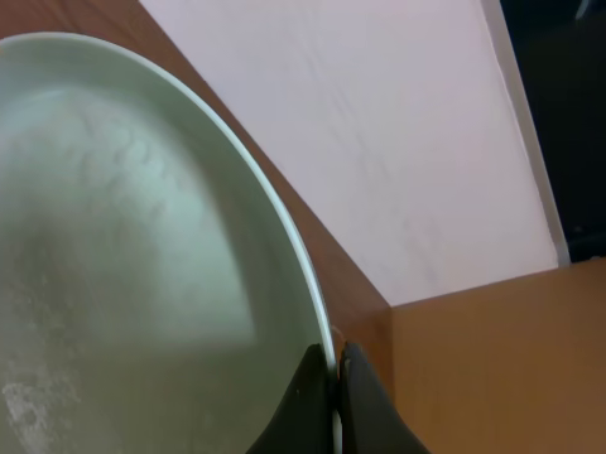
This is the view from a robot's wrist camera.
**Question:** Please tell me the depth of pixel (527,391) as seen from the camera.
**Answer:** The camera is separated from pixel (527,391) by 0.695 m.

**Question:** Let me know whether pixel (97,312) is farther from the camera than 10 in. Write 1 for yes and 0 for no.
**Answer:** 0

